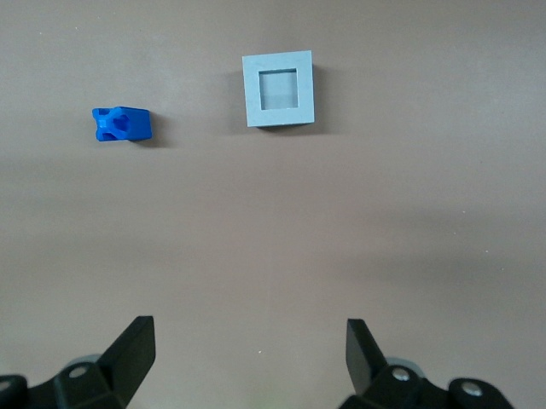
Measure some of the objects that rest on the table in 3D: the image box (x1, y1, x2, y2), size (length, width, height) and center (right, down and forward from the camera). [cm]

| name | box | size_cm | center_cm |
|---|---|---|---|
| blue plastic block | [92, 107, 152, 141] | [5.0, 4.6, 8.7] | [-22.1, -11.9, 49.3] |

